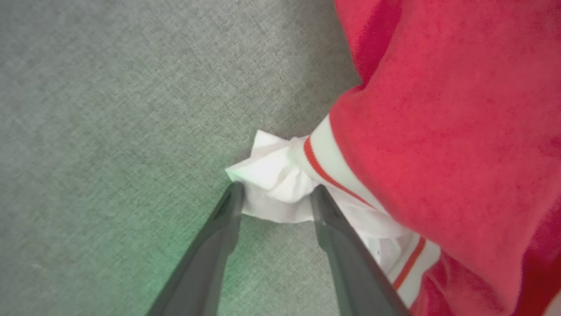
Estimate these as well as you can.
Need the farther of pixel 233,275 and pixel 355,99 from the camera.
Answer: pixel 233,275
what is distance of pixel 239,169 to the camera
Give it in cm.
Answer: 8.9
Camera distance of pixel 186,197 in cm?
Answer: 9.1
Estimate the distance between the camera and pixel 165,247. Give it in cm.
Answer: 9.3
need distance pixel 239,169 to pixel 233,275
Give it in cm.
Answer: 5.4
